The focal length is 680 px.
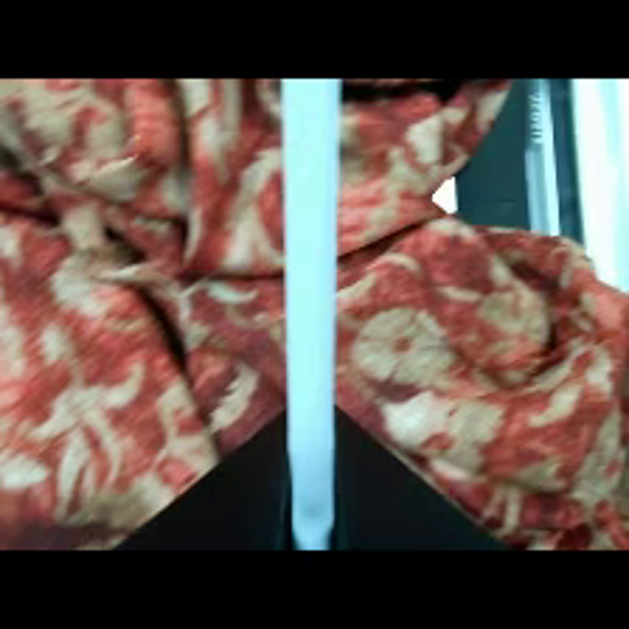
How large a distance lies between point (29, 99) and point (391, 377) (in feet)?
0.669

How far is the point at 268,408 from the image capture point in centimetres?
29.7

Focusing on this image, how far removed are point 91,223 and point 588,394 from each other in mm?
226

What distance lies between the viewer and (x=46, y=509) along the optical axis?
0.291 m

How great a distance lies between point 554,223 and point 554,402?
0.431 feet

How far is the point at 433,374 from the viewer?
29.5 cm

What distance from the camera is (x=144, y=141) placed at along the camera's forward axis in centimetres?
28.3

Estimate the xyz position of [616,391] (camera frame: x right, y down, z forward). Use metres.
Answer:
(0.124, 0.026, 0.259)

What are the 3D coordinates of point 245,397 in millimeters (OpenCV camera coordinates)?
(-22, 32, 302)

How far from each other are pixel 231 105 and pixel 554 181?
0.575 feet

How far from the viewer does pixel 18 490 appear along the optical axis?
0.292 m

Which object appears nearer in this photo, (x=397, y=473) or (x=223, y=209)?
(x=397, y=473)

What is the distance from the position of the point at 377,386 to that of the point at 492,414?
4.9 cm

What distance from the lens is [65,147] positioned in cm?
30.1

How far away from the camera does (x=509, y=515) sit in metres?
0.286

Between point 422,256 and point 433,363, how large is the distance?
0.048m

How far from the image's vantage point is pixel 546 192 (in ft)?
1.162

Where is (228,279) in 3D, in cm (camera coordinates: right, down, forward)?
(-2.9, -2.1, 30.4)

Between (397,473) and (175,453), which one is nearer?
(397,473)

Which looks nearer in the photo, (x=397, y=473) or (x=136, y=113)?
(x=397, y=473)

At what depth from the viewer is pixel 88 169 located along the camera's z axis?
0.296 m
